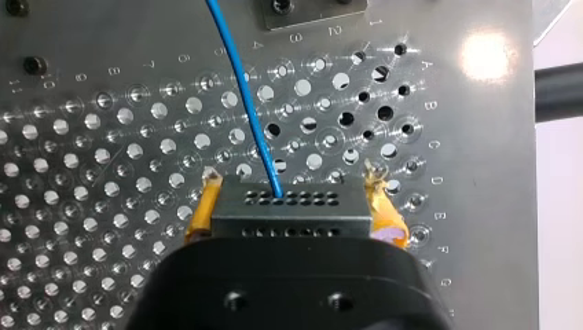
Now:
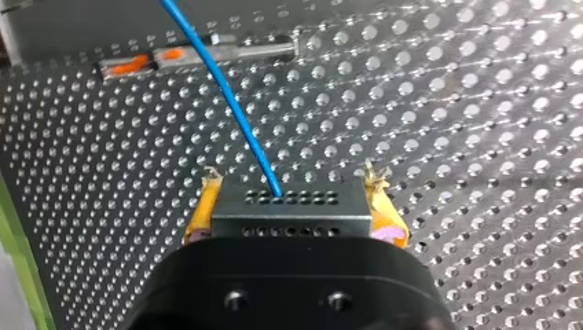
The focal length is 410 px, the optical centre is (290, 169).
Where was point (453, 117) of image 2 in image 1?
[17, 238]
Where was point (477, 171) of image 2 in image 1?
[55, 291]
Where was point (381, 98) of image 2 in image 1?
out of view
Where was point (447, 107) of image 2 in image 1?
[9, 228]
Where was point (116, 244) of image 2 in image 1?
out of view
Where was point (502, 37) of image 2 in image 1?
[37, 160]
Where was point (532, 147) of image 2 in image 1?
[95, 266]
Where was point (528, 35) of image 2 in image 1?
[59, 157]
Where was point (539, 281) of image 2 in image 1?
out of view
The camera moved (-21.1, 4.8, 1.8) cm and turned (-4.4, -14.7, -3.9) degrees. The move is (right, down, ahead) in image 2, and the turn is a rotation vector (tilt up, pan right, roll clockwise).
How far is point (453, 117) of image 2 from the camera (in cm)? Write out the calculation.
In image 1: (17, 238)
Lens distortion: small
Corrected for the turn = (17, 238) rotated by (4.4, 14.7, 3.9) degrees = (148, 187)
Parallax in x = 148 - 453 = -305 px
Pixels from centre = 148 - 290 = -142 px
Depth = (focal length * move right - pixels from centre * move ahead) / parallax = (410 * (-21.1) - (-142) * 1.8) / (-305) = (-8651 - (-255.6)) / (-305) = -8395.4 / (-305) = 27.5 cm
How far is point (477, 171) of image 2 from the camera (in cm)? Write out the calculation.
In image 1: (55, 291)
Lens distortion: small
Corrected for the turn = (55, 291) rotated by (4.4, 14.7, 3.9) degrees = (176, 236)
Parallax in x = 176 - 477 = -301 px
Pixels from centre = 176 - 290 = -114 px
Depth = (focal length * move right - pixels from centre * move ahead) / parallax = (410 * (-21.1) - (-114) * 1.8) / (-301) = (-8651 - (-205.2)) / (-301) = -8445.8 / (-301) = 28.1 cm
